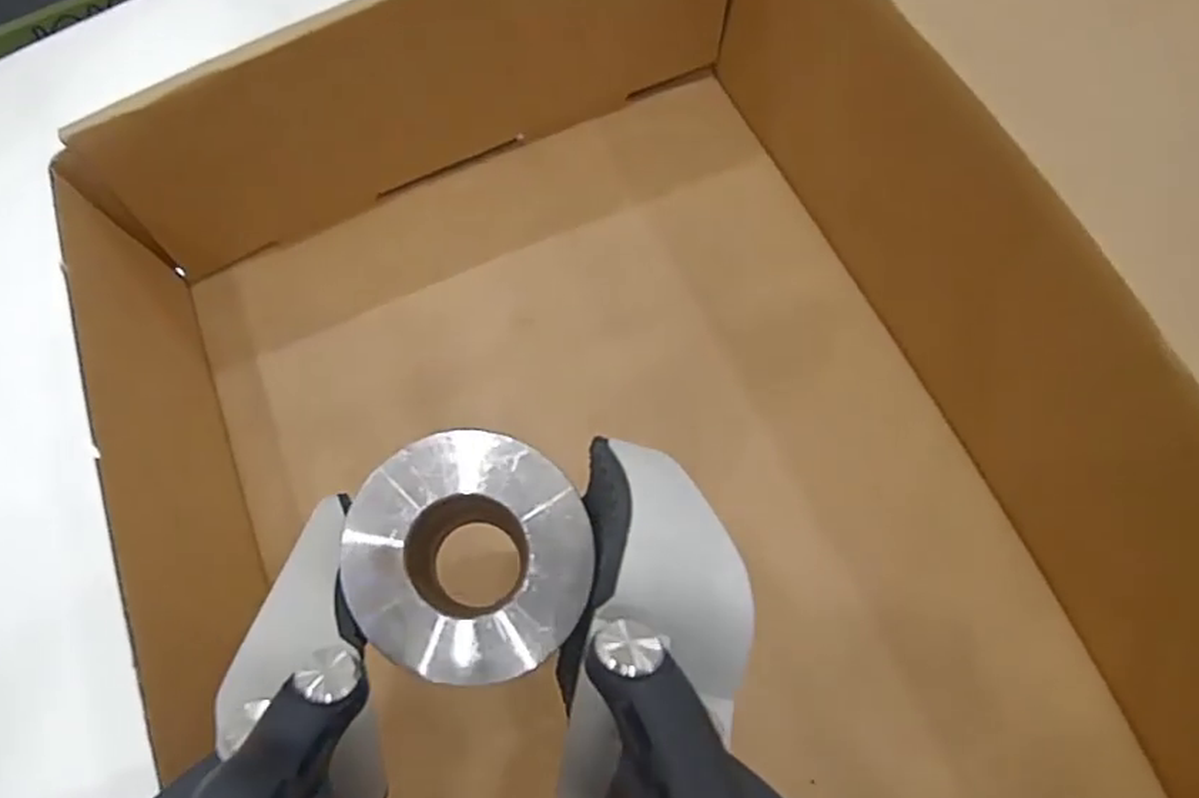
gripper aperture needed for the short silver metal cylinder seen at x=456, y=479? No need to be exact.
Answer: Roughly 0.04m.
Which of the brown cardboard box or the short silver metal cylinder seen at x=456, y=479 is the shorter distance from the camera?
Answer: The short silver metal cylinder.
